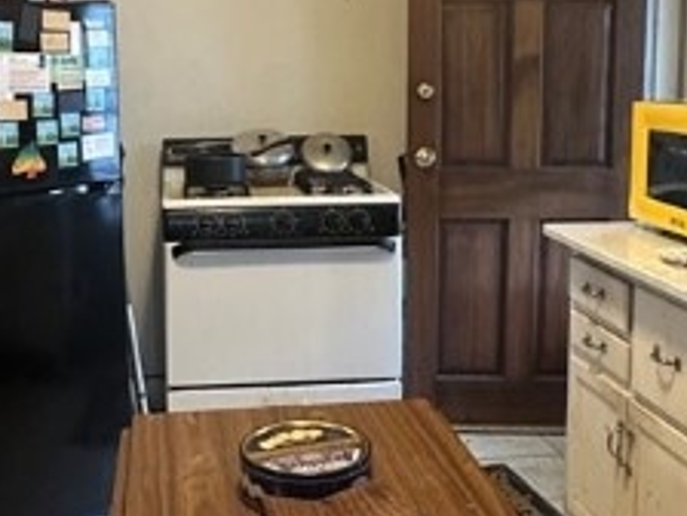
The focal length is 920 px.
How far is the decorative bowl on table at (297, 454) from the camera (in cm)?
131.4
